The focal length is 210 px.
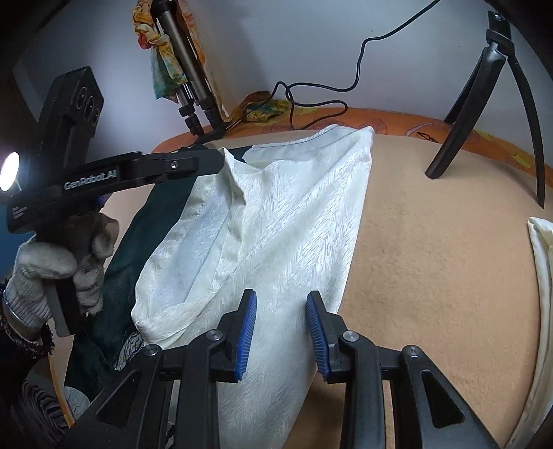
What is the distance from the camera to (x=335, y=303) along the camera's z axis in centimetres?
11.9

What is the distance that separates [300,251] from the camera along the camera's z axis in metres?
0.137

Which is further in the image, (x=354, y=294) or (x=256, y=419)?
(x=354, y=294)

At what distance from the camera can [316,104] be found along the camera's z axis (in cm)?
28.0

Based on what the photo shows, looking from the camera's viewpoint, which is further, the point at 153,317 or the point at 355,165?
the point at 355,165

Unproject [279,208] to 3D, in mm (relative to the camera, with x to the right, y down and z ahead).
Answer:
(1, -25, 165)

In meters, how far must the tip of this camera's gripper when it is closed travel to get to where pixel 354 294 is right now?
0.046

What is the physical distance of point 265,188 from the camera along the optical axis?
7.05 inches

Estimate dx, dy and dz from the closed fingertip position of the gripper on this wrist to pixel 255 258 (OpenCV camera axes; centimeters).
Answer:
(-1.7, -2.5, 1.6)

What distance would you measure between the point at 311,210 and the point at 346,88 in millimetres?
226

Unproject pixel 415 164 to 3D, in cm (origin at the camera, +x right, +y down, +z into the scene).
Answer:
(13.0, -7.2, 16.2)

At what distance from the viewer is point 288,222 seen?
0.153 metres

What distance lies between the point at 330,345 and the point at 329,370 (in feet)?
0.037

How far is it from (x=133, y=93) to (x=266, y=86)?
0.403 meters

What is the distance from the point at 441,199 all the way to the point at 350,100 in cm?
20.8

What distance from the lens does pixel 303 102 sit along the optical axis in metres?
0.284

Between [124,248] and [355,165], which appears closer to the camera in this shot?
[355,165]

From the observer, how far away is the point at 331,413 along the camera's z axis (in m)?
0.086

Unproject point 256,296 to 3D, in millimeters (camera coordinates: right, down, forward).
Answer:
(-13, 32, 121)

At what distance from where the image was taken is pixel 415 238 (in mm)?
127

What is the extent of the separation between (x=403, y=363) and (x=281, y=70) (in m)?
0.359

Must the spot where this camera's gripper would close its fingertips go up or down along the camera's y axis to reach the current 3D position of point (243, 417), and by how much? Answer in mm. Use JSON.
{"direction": "down", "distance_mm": 62}

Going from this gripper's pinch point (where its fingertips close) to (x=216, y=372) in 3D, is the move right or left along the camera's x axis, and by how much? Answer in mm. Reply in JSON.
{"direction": "left", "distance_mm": 23}

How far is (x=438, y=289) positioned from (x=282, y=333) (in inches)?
3.96

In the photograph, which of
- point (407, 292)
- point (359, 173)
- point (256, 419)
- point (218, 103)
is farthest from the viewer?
point (218, 103)

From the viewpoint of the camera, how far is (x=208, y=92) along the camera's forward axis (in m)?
0.273

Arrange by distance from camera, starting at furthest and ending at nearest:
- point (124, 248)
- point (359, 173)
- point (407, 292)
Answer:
point (124, 248)
point (359, 173)
point (407, 292)
